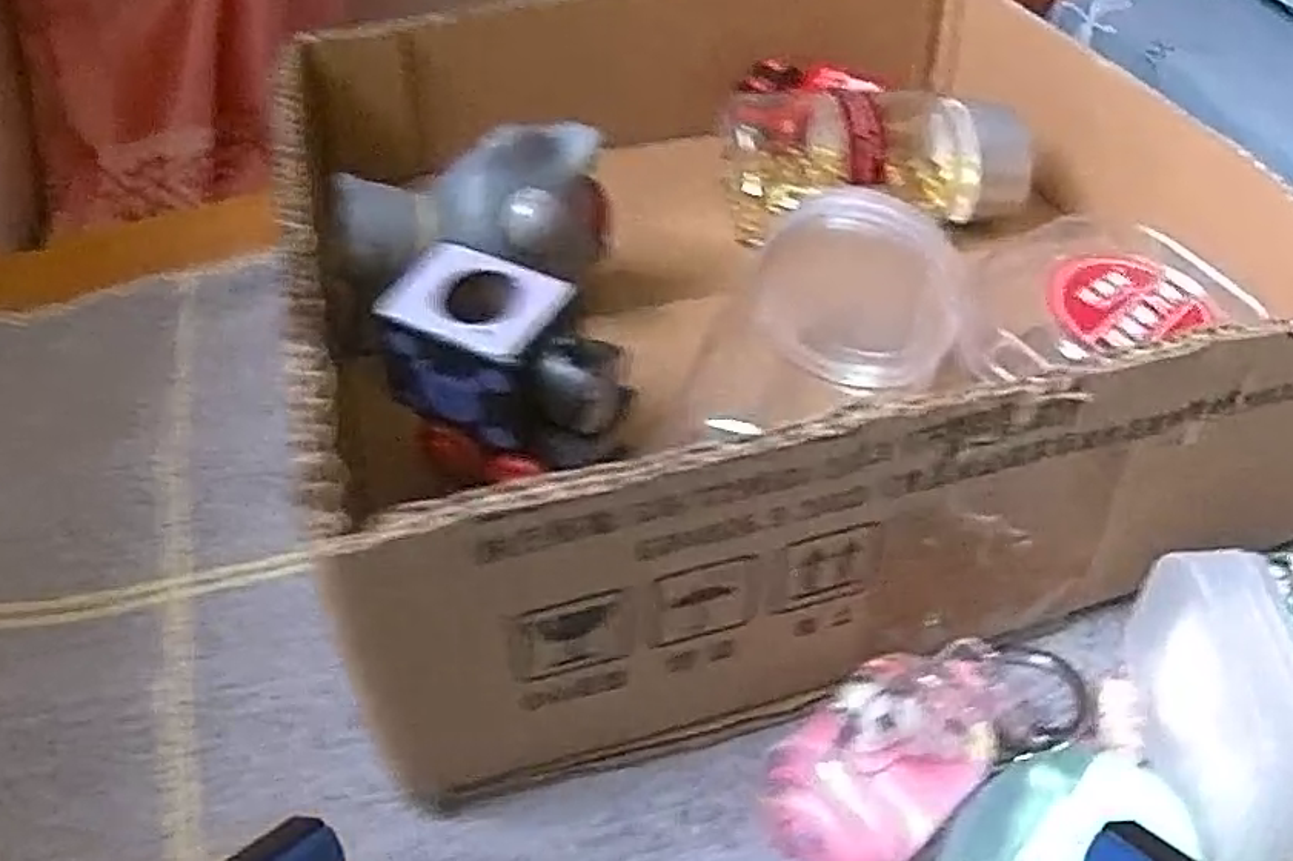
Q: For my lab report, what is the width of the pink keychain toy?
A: I'd say 32 millimetres.
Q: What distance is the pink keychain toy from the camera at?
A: 210 millimetres, roughly.
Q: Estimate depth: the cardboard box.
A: That's 194 millimetres.
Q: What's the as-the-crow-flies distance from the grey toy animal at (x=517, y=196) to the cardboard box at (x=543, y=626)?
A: About 131 millimetres.
